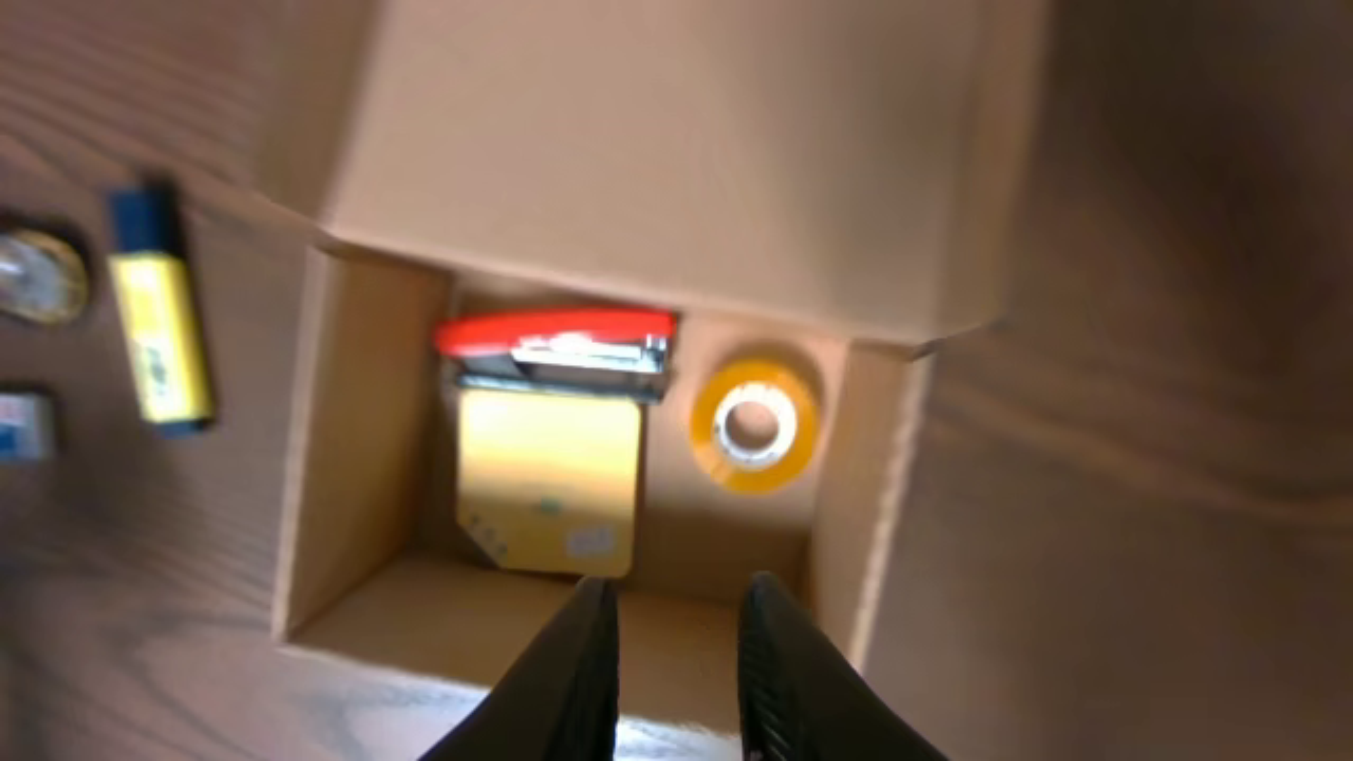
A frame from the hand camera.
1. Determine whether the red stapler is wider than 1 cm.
Yes.
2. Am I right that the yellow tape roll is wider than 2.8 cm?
Yes.
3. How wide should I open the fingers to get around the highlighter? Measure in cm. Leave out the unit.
3
